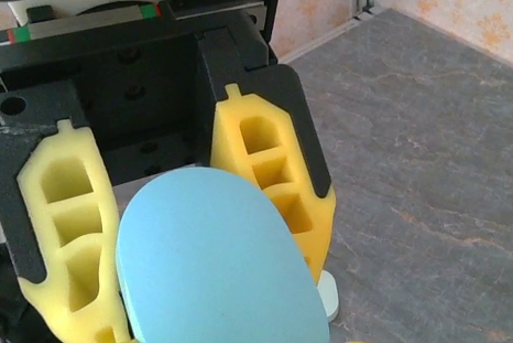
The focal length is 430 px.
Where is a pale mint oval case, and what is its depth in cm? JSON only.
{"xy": [225, 308], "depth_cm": 9.1}
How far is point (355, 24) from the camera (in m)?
0.83
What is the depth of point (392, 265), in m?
0.50
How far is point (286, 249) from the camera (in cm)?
10.1
